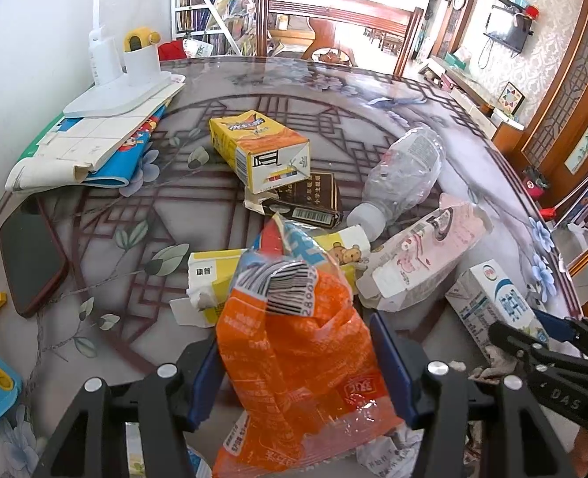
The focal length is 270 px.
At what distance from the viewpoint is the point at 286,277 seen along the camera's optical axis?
0.313ft

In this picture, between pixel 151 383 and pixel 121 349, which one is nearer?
pixel 151 383

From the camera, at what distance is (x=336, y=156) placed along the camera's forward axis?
1.030 ft

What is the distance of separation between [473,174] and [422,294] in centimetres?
27.5

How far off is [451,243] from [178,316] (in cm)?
22.4

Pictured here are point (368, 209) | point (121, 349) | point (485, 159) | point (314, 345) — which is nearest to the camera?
point (314, 345)

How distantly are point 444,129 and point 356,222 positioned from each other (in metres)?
0.351

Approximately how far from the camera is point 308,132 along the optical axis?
1.118ft

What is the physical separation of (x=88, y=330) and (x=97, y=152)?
19.9 cm

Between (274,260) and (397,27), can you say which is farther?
(397,27)

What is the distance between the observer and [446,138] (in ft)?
1.293

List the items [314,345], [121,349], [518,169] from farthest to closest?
[518,169] > [121,349] > [314,345]

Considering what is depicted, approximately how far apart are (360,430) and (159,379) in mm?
88

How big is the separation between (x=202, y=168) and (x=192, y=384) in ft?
0.829

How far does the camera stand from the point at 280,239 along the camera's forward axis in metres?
0.124

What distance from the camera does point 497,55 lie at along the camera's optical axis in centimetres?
191.1

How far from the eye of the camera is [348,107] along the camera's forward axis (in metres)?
0.403

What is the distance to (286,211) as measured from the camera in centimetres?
23.2

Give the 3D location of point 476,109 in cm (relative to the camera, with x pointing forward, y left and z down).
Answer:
(207.1, -182.6, -133.7)

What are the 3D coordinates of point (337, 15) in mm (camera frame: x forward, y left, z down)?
(492, -99, -549)

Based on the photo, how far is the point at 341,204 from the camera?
25.2 cm

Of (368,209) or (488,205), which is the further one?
(488,205)

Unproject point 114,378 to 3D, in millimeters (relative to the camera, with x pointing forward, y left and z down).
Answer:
(146, 132, 100)
